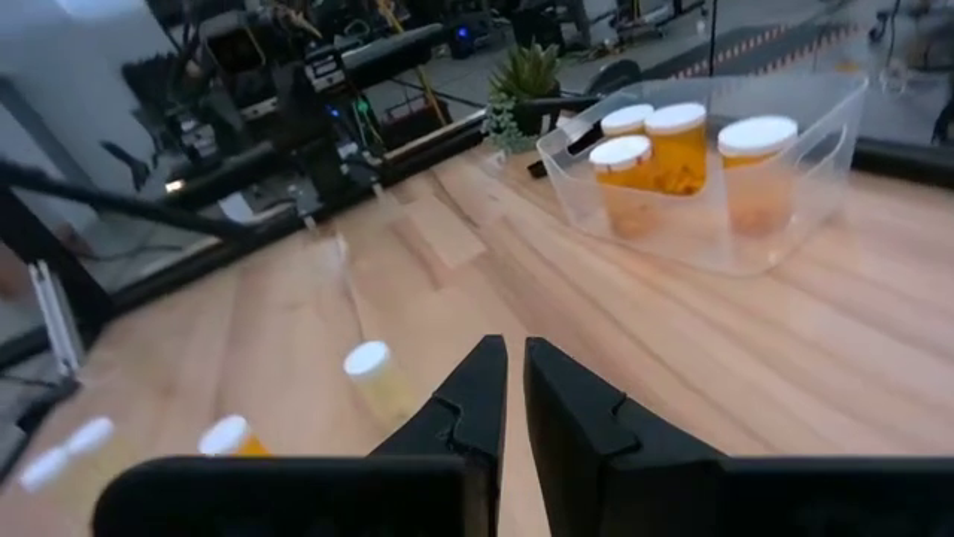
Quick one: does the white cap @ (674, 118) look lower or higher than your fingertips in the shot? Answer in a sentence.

In the shot, the white cap @ (674, 118) appears higher than the fingertips.

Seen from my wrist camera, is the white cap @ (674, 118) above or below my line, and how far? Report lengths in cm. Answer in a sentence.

In the tool frame, the up-or-down offset from the tool line to the white cap @ (674, 118) is 3.5 centimetres up.

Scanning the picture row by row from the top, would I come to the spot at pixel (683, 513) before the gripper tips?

No.

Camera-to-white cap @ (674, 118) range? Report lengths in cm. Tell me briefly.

The white cap @ (674, 118) sits 38.7 centimetres from the camera.

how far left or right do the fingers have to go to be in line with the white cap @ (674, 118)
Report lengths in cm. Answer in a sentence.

Taken left-right from the claw, the white cap @ (674, 118) is located 15.1 centimetres right.

